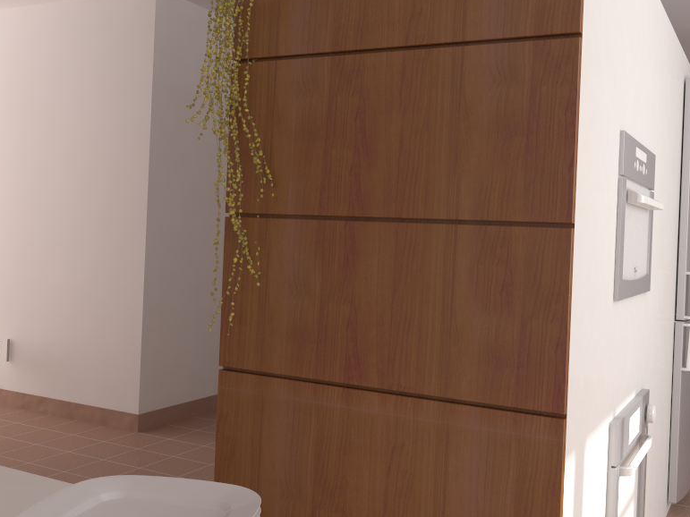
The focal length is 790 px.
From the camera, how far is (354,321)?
1893 millimetres

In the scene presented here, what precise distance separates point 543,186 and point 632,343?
961mm

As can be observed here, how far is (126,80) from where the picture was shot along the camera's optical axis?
14.9 feet

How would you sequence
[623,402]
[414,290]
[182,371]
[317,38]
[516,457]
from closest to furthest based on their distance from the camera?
1. [516,457]
2. [414,290]
3. [317,38]
4. [623,402]
5. [182,371]

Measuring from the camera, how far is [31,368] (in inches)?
194

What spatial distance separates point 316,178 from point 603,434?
992 mm

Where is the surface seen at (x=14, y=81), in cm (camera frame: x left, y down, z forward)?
(207, -111, 499)

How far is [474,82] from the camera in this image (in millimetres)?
1744

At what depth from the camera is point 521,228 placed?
1.70 metres

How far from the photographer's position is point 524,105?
66.5 inches

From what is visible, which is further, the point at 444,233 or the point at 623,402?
the point at 623,402

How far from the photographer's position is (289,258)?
1.98 metres

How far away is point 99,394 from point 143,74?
185 centimetres

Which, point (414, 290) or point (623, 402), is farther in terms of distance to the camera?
point (623, 402)

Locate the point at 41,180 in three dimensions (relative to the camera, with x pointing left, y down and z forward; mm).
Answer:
(1851, -479, 4876)

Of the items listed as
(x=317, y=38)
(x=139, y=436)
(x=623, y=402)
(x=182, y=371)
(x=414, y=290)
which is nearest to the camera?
(x=414, y=290)

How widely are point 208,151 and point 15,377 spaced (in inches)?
72.4

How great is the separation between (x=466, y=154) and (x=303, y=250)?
18.7 inches

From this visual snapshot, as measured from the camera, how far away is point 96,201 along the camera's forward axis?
466 centimetres

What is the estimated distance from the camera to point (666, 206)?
3.01 metres

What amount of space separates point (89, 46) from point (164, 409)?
2174 millimetres

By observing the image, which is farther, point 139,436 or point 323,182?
point 139,436

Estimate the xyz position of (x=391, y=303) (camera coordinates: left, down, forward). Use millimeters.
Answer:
(-108, 105, 1847)
